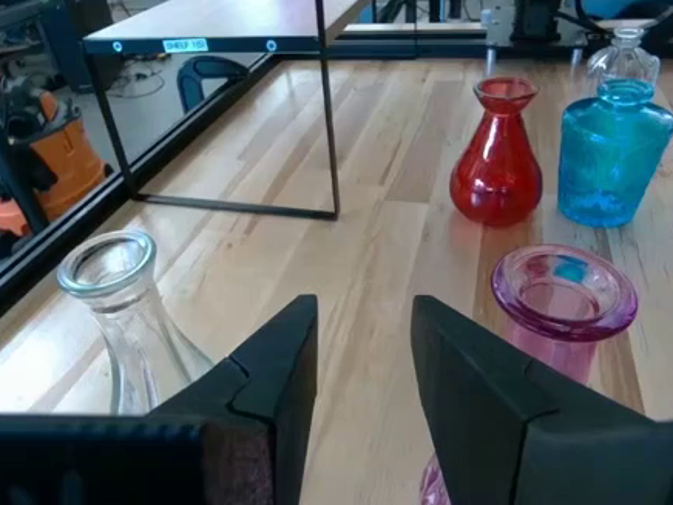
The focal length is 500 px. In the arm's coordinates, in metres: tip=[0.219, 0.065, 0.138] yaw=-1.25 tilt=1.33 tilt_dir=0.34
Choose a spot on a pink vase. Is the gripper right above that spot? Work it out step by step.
Pink vase: pixel (562, 292)
Spot straight below the gripper: below the picture
Offset right in the picture ≈ 0.050 m
Offset up in the picture ≈ 0.018 m
Picture right, in the arm's axes = (cos(yaw), sin(yaw)) = (cos(-1.25), sin(-1.25)) = (0.315, -0.949)
Picture up, in the arm's axes = (-sin(yaw), cos(yaw)) = (0.949, 0.315)
Move = offset right × picture right + offset up × picture up = 0.050 × (0.315, -0.949) + 0.018 × (0.949, 0.315) = (0.033, -0.042) m
New position = tip + move = (0.219, 0.065) + (0.033, -0.042) = (0.252, 0.023) m
Distance to move = √(0.033² + (-0.042)²) = 0.053 m
Lined up (within 0.02 m)? 0.053 ≥ 0.02, so no
